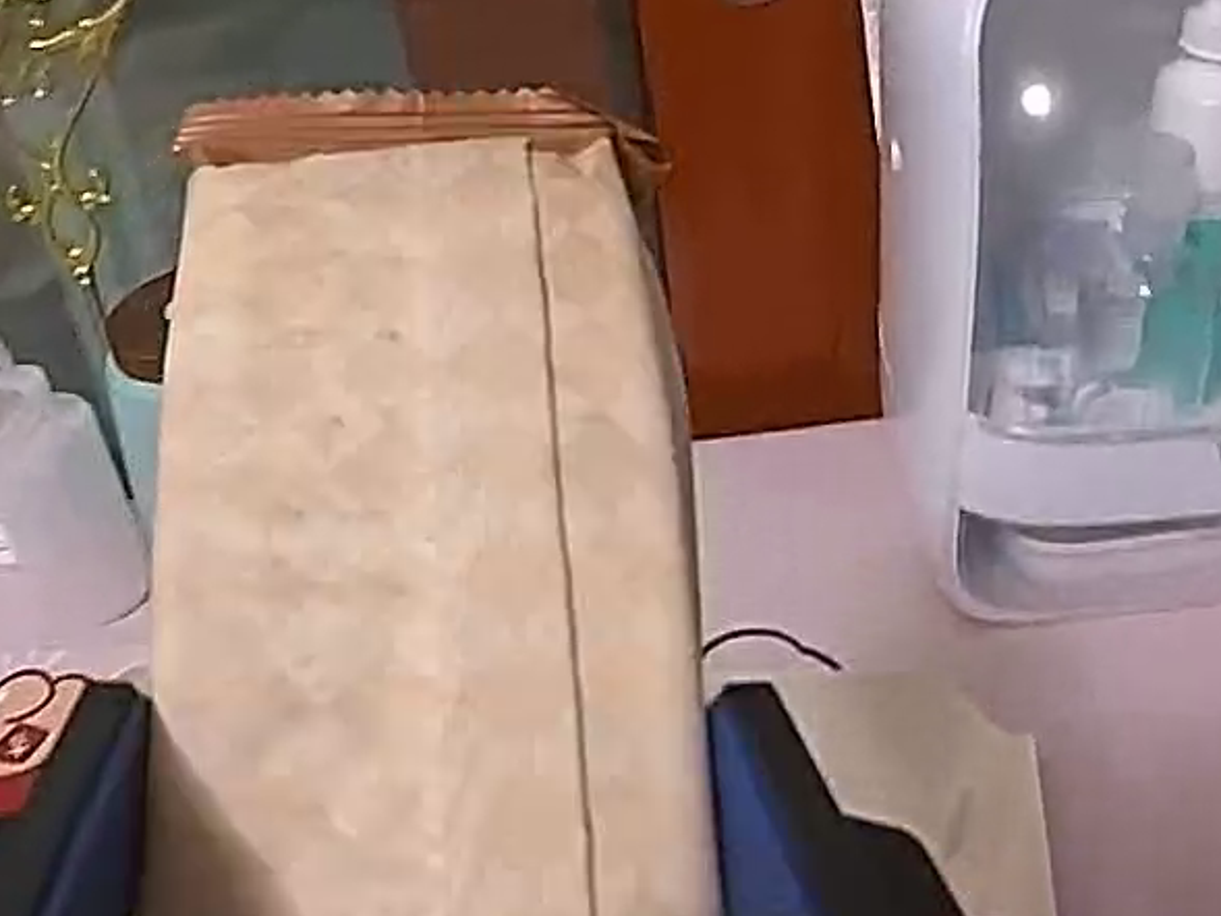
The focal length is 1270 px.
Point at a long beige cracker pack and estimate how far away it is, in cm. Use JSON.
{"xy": [428, 910], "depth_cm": 10.3}
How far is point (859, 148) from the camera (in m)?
0.576
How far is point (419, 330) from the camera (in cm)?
13.7
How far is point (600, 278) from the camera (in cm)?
14.0
